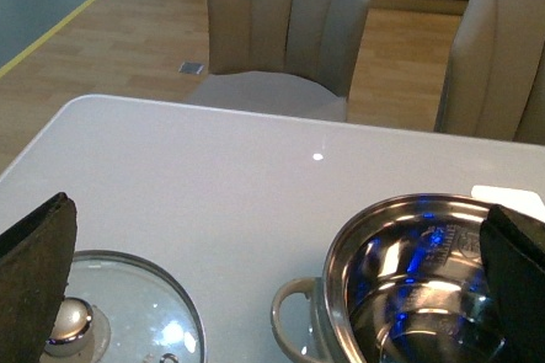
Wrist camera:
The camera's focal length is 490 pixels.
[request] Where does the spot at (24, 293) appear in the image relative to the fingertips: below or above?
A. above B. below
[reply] B.
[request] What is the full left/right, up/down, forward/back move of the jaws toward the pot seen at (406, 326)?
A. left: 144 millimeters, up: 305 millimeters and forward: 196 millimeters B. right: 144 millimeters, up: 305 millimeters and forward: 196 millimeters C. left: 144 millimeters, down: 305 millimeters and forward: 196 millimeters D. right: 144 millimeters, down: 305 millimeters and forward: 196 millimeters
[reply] D.
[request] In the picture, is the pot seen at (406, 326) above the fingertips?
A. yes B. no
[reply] B.
